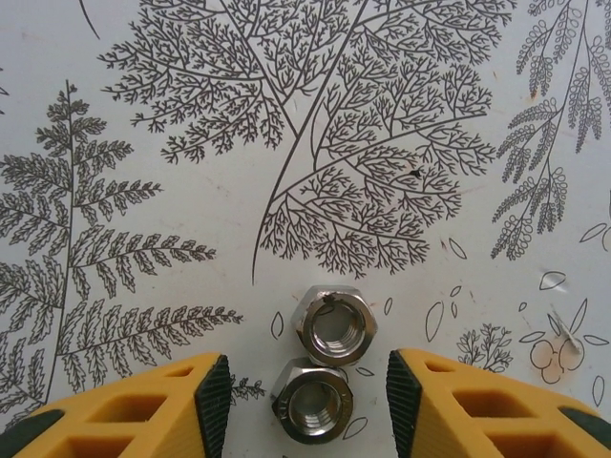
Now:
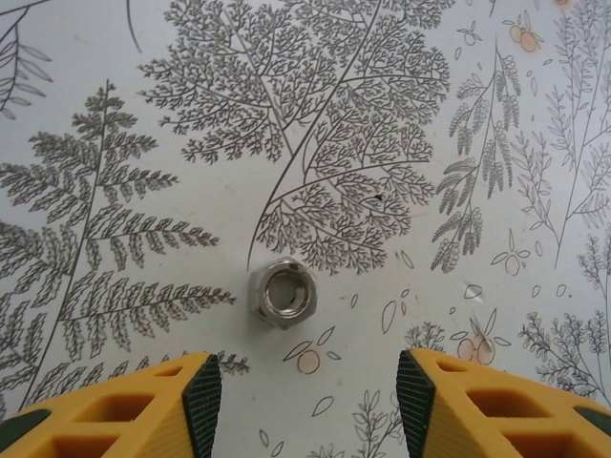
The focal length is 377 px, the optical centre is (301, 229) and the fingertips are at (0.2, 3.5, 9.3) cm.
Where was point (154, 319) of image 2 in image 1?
[153, 346]
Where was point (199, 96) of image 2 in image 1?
[174, 81]
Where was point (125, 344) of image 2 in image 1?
[127, 375]
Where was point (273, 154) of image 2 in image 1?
[272, 138]
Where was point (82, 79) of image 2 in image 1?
[39, 85]
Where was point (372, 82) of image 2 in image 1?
[400, 17]
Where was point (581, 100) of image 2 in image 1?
out of view
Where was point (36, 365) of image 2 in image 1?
[43, 401]
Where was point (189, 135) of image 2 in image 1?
[168, 131]
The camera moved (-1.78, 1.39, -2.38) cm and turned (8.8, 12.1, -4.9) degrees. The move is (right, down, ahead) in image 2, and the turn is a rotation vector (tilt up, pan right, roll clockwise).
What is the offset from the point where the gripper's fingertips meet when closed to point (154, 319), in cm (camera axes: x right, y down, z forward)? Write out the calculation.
Match in image 1: (153, 346)
Lens distortion: small
With the camera's turn undone = (153, 346) rotated by (-8.8, -12.1, 4.9) degrees = (22, 413)
Shift in x = 22 - 154 = -132 px
Pixels from centre = 22 - 301 = -279 px
Depth = (focal length * move right - pixels from centre * move ahead) / shift = (377 * (-1.78) - (-279) * (-2.38)) / (-132) = (-671.06 - 664.02) / (-132) = -1335.08 / (-132) = 10.1 cm
Right of the camera = (x - centre x) * depth / focal length = (154 - 301) * 10.1 / 377 = -3.9 cm
Down from the camera = (y - centre y) * depth / focal length = (319 - 229) * 10.1 / 377 = 2.4 cm
From the fingertips = (right, down, depth) - fingertips = (-3.9, 2.4, 10.1) - (0.2, 3.5, 9.3) = (-4.1, -1.1, 0.8) cm
Between the fingers? maybe
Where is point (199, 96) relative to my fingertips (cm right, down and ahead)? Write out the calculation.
Match in image 1: (174, 81)
Lens distortion: small
With the camera's turn undone = (174, 81) rotated by (-8.8, -12.1, 4.9) degrees = (98, 120)
Shift in x = 98 - 199 = -101 px
Pixels from centre = 98 - 301 = -203 px
Depth = (focal length * move right - pixels from centre * move ahead) / shift = (377 * (-1.78) - (-203) * (-2.38)) / (-101) = (-671.06 - 483.14) / (-101) = -1154.2 / (-101) = 11.4 cm
Right of the camera = (x - centre x) * depth / focal length = (199 - 301) * 11.4 / 377 = -3.1 cm
Down from the camera = (y - centre y) * depth / focal length = (96 - 229) * 11.4 / 377 = -4.0 cm
From the fingertips = (right, down, depth) - fingertips = (-3.1, -4.0, 11.4) - (0.2, 3.5, 9.3) = (-3.3, -7.5, 2.1) cm
Between the fingers? no
